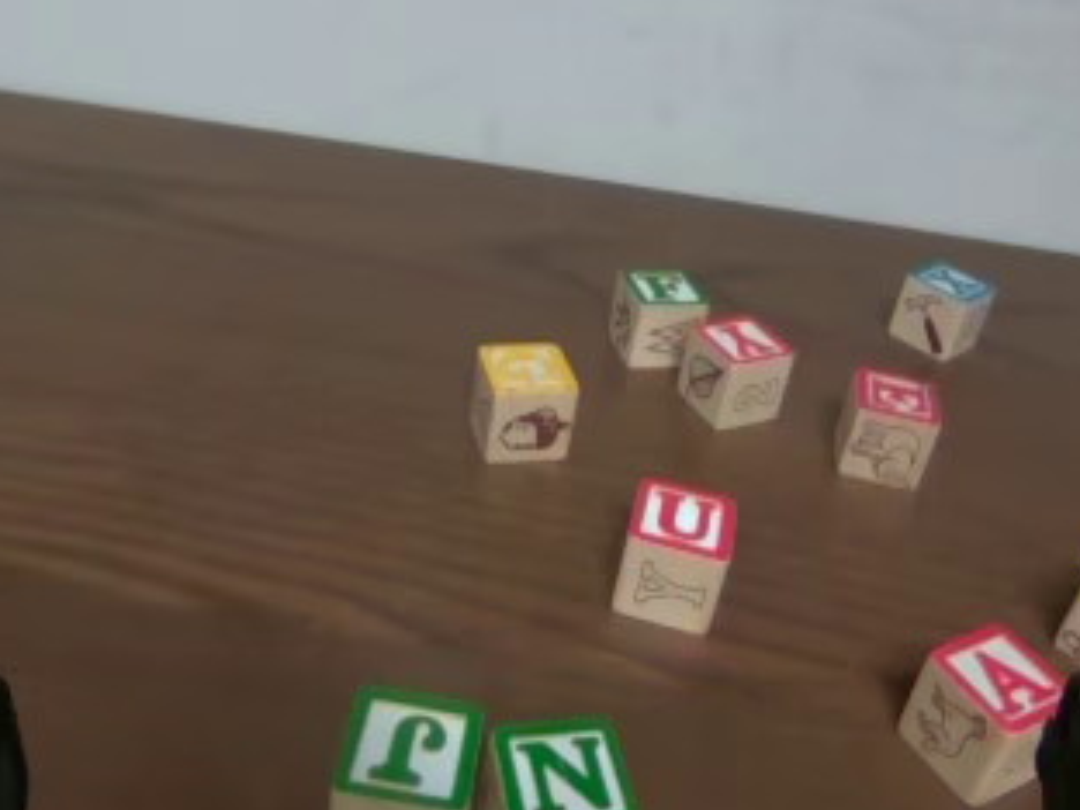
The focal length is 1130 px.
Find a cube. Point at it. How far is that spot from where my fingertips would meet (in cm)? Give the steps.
Where the fingertips would meet: at (511, 739), depth ≈ 9.5 cm
Cube: at (403, 787), depth ≈ 24.5 cm
Forward = object depth - fingertip depth = 24.5 - 9.5 = 15.0 cm
Right of the fingertips ≈ -2.5 cm
Down from the fingertips ≈ 6.4 cm
Total distance = √(forward² + right² + down²) = √(15.0² + (-2.5)² + 6.4²) = 16.5 cm
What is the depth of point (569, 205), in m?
0.58
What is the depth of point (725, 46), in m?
0.57
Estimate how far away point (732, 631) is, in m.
0.34
